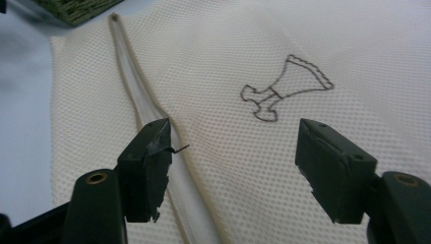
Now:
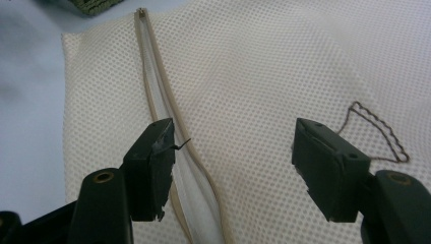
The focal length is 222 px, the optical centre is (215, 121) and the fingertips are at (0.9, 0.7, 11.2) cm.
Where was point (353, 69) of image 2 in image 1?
[296, 44]
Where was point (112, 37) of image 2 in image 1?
[91, 36]
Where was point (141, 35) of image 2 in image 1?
[115, 32]
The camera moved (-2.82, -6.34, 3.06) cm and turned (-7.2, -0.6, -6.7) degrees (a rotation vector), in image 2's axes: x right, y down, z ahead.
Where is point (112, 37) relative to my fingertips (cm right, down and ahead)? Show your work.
In image 1: (91, 36)
Lens distortion: small
Corrected for the turn = (91, 36) rotated by (7.2, 0.6, 6.7) degrees = (99, -12)
Parallax in y = -12 − 37 = -49 px
Pixels from centre = -12 − 121 = -133 px
Depth = (focal length × move down − pixels from centre × move ahead) ÷ parallax = (222 × (-6.34) − (-133) × 3.06) ÷ (-49) = (-1407.48 − (-406.98)) ÷ (-49) = -1000.5 ÷ (-49) = 20.4 cm
Right of the camera ≈ -9.5 cm
Down from the camera ≈ -7.9 cm
From the fingertips = (right, down, depth) − fingertips = (-9.5, -7.9, 20.4) − (0.9, 0.7, 11.2) = (-10.4, -8.6, 9.2) cm
Would the fingertips close on that exact spot? no
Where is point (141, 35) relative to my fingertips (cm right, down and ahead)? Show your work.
In image 1: (115, 32)
Lens distortion: small
Corrected for the turn = (115, 32) rotated by (7.2, 0.6, 6.7) degrees = (125, -14)
Parallax in y = -14 − 35 = -49 px
Pixels from centre = -14 − 121 = -135 px
Depth = (focal length × move down − pixels from centre × move ahead) ÷ parallax = (222 × (-6.34) − (-135) × 3.06) ÷ (-49) = (-1407.48 − (-413.1)) ÷ (-49) = -994.38 ÷ (-49) = 20.3 cm
Right of the camera = (x − centre x) × depth ÷ focal length = (141 − 215) × 20.3 ÷ 222 = -6.8 cm
Down from the camera = (y − centre y) × depth ÷ focal length = (35 − 121) × 20.3 ÷ 222 = -7.9 cm
From the fingertips = (right, down, depth) − fingertips = (-6.8, -7.9, 20.3) − (0.9, 0.7, 11.2) = (-7.7, -8.6, 9.1) cm
Would the fingertips close on that exact spot? no
